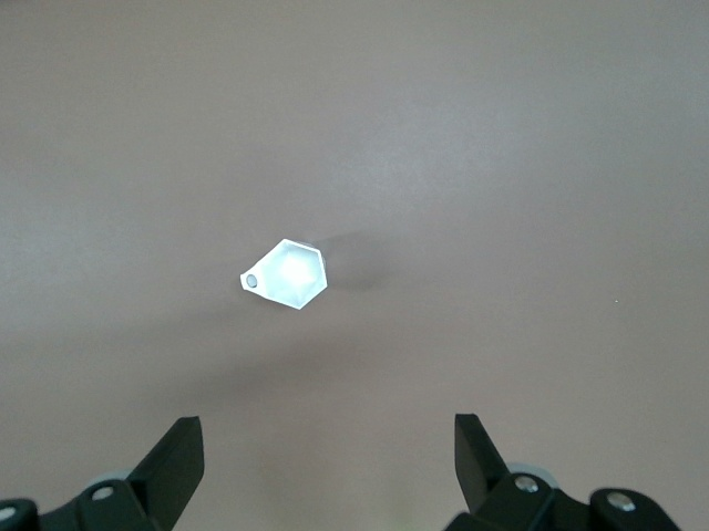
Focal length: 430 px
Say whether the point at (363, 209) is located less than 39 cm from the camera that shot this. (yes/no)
No

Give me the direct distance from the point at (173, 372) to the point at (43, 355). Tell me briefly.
20 cm or so.

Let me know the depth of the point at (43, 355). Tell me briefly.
Roughly 64 cm from the viewpoint.

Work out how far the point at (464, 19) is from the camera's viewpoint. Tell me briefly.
57 cm from the camera.

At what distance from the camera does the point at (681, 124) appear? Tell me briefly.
The depth is 58 cm.

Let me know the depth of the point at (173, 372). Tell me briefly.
The point at (173, 372) sits about 64 cm away.

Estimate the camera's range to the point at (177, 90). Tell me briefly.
Somewhere near 59 cm.

